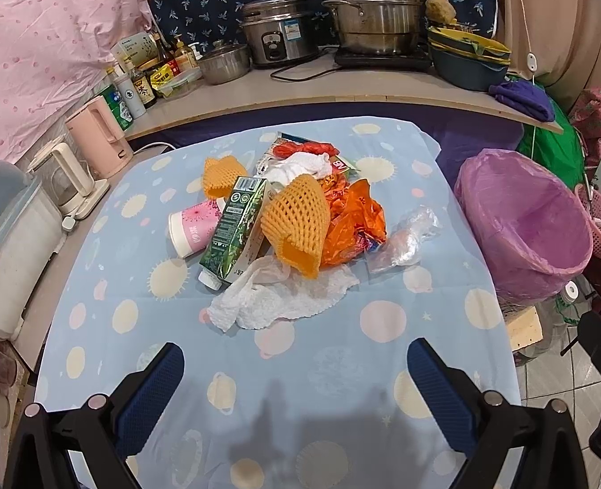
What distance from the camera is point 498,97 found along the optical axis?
1.572 ft

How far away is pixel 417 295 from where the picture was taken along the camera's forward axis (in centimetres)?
27.4

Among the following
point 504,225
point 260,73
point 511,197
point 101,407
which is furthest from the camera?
point 260,73

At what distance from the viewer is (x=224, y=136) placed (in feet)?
1.863

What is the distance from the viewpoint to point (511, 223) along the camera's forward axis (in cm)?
41.7

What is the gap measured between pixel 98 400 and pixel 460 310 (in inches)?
12.22

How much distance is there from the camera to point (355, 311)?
0.902 ft

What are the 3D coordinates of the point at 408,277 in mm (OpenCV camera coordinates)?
(122, 35, 289)

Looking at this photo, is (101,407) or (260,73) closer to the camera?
(101,407)

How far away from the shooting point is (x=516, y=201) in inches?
15.35

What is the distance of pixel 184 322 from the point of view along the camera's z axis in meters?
0.294

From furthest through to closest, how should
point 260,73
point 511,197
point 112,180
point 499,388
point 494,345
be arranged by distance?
point 260,73 > point 112,180 > point 511,197 > point 494,345 > point 499,388

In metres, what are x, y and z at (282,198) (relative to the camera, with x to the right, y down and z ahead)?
(-0.018, -0.046, 0.272)

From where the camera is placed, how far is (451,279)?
0.919ft

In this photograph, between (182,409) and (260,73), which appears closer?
(182,409)

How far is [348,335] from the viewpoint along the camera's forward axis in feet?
0.853

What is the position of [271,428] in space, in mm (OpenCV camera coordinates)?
(-26, 169, 210)

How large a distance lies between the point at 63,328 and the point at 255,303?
356 millimetres

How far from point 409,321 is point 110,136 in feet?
2.783

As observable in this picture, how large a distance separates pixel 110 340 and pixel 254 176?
33.3 centimetres

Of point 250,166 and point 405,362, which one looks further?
point 250,166

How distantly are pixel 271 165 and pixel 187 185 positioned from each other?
17.0 cm

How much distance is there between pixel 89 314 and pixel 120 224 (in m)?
0.192
